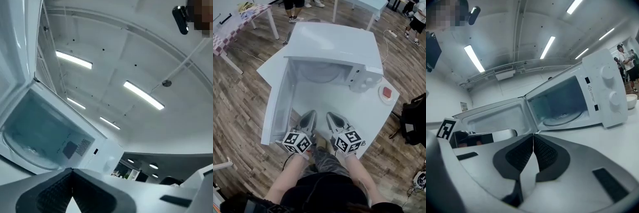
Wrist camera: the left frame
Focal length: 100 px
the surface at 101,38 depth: 2.6 m
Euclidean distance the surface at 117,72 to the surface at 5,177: 3.6 m
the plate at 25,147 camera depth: 0.3 m
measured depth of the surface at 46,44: 2.7 m
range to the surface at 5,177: 0.1 m
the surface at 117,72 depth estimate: 3.4 m
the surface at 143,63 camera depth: 2.7 m
